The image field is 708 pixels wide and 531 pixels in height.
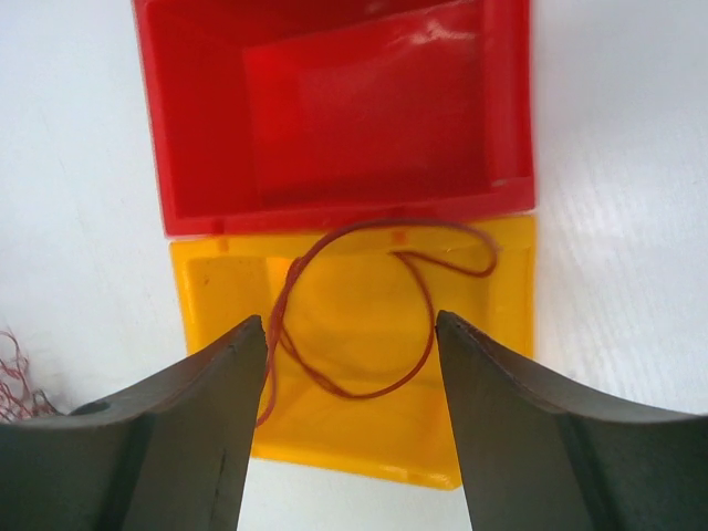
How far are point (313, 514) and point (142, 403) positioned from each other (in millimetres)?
296

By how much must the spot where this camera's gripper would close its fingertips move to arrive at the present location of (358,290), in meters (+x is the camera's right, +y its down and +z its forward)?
(0.004, -0.006, 0.126)

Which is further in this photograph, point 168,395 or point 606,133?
point 606,133

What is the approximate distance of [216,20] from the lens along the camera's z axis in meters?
0.224

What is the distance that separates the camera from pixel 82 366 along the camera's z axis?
0.384 metres

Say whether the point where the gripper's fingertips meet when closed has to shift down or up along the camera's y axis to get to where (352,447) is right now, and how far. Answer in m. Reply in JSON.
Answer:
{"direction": "down", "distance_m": 0.071}

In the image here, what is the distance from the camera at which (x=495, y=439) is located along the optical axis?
3.58 inches

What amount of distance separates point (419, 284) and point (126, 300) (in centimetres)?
24.2

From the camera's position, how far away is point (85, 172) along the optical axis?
1.109ft

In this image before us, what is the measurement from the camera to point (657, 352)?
0.224 metres

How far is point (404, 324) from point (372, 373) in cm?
4.1

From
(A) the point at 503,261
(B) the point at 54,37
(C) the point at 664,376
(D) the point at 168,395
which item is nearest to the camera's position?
(D) the point at 168,395

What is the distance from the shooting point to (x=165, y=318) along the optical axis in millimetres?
338

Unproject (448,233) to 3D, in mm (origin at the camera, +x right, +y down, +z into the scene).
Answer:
(40, -16, 183)

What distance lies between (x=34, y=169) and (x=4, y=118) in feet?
0.162

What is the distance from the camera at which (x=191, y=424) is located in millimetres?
82

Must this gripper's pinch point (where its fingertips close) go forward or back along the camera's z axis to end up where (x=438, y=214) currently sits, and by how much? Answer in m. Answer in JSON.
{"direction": "forward", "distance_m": 0.030}

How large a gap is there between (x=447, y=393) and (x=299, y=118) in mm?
196

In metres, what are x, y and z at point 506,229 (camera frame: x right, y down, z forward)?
(0.066, -0.018, 0.187)

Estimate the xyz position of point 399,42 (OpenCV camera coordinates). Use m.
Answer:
(0.025, -0.126, 0.237)

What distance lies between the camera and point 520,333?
20.6 centimetres

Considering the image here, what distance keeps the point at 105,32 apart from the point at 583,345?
1.243 ft

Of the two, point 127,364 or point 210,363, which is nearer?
point 210,363

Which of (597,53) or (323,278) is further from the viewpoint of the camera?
(323,278)

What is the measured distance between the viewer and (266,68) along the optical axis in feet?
0.871

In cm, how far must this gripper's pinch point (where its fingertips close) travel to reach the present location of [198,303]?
11.4

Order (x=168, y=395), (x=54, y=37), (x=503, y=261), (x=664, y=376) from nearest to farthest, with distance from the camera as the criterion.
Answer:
1. (x=168, y=395)
2. (x=503, y=261)
3. (x=664, y=376)
4. (x=54, y=37)
